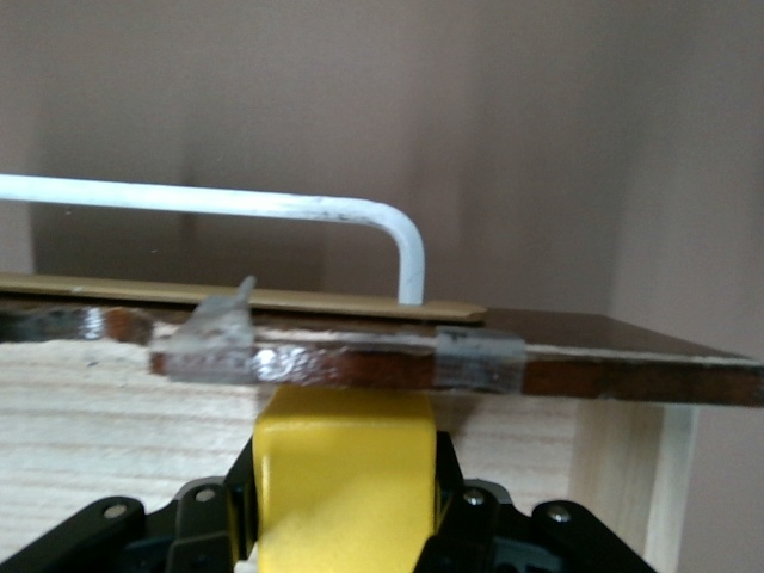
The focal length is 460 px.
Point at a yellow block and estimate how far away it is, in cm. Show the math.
Pixel: (343, 456)
Endpoints: (256, 479), (433, 479)
Size in pixels = 433 - 256 = 177 px
Actual size: about 4.9 cm
Depth = focal length * actual size / size in pixels = 460 * 4.9 / 177 = 12.7 cm
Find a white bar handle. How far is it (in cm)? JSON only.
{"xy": [17, 188], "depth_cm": 13.9}
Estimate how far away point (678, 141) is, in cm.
27.1
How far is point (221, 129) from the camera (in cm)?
27.2
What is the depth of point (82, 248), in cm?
28.4
